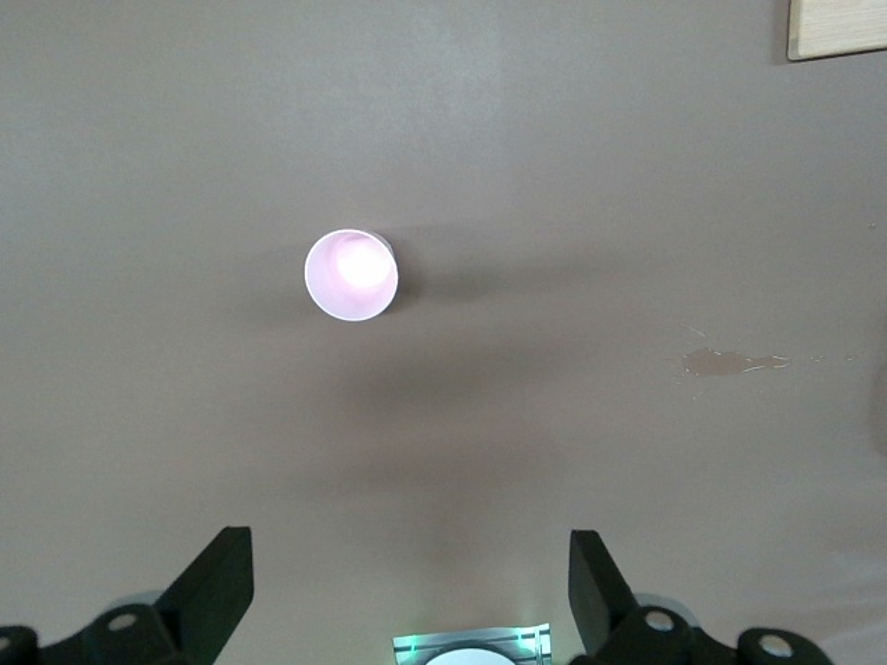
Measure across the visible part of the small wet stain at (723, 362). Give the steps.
True size: about 11.2 cm
Edges: (683, 362), (789, 362)
Size in the image = 789 - 683 = 106 px
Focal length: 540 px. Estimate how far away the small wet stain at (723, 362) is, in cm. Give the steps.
Depth = focal length * true size / size in the image = 540 * 11.2 / 106 = 57.1 cm
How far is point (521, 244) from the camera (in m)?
0.514
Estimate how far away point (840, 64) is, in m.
0.470
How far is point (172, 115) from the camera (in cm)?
47.3
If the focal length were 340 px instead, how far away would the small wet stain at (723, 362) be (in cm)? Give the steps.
Depth = focal length * true size / size in the image = 340 * 11.2 / 106 = 35.9 cm
